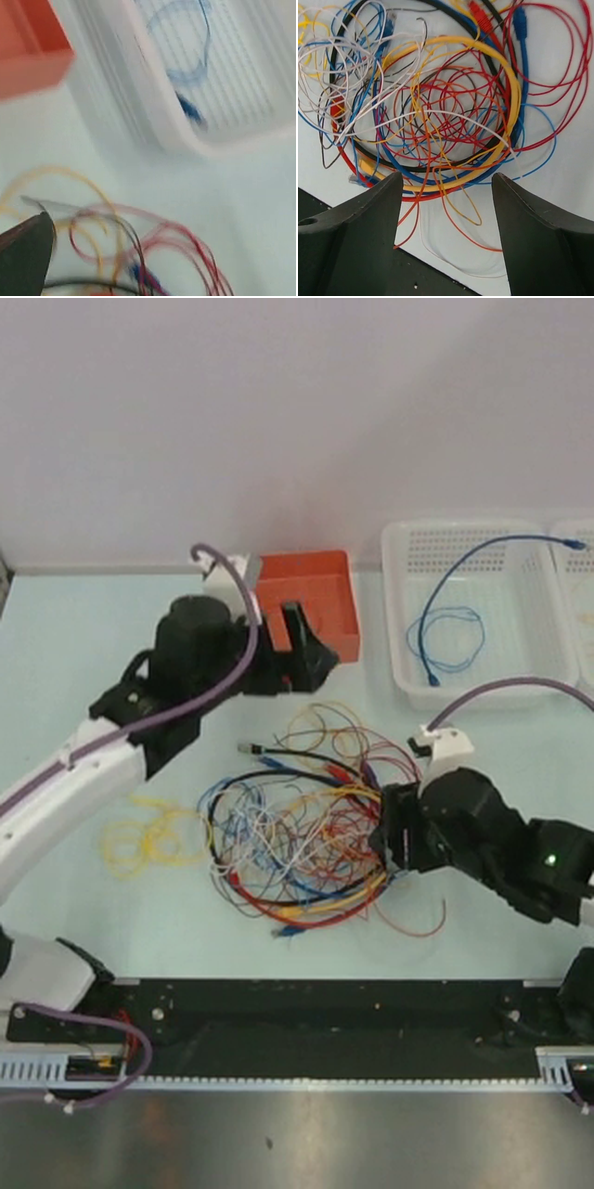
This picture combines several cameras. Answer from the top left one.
the surface at [245, 60] distance from lens: 55.0 cm
deeper object, the surface at [105, 239] vs the surface at [183, 101]: the surface at [183, 101]
the surface at [283, 221] distance from lens: 49.3 cm
viewer distance to the surface at [111, 1]: 41.9 cm
the surface at [180, 188]/the surface at [226, 61] closer to camera: the surface at [180, 188]
the surface at [180, 188] → the surface at [283, 221] length: 14.1 cm
